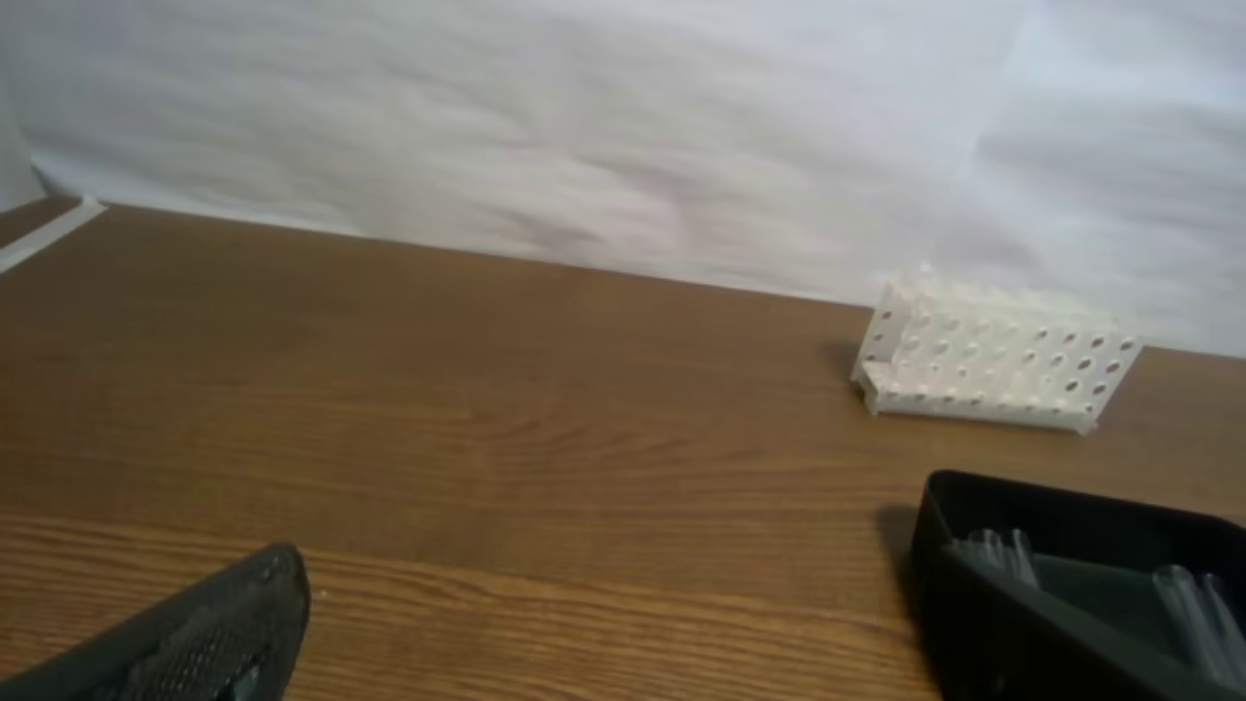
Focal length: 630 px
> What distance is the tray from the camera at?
Looks like 13.5 inches.
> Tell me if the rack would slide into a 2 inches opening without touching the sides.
No.
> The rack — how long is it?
My estimate is 7.3 inches.
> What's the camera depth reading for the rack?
Its depth is about 17.6 inches.
